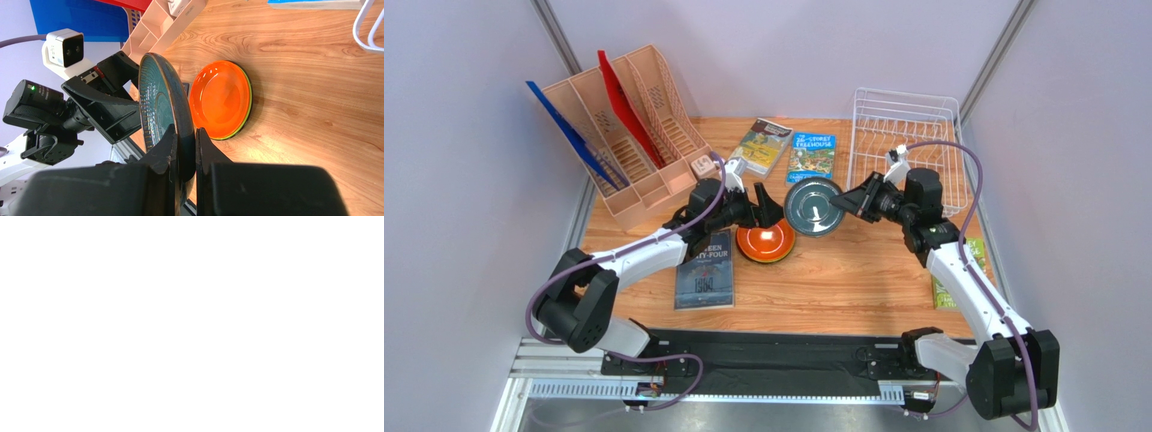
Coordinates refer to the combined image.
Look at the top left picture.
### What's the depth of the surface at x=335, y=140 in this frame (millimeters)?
250 millimetres.

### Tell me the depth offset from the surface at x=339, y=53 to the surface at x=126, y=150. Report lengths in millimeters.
501 millimetres.

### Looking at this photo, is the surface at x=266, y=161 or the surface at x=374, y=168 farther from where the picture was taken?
The surface at x=266, y=161.

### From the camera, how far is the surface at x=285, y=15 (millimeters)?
316 millimetres.

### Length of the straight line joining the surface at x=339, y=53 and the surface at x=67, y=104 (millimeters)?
408 millimetres.

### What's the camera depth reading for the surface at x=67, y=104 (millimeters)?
312 millimetres.

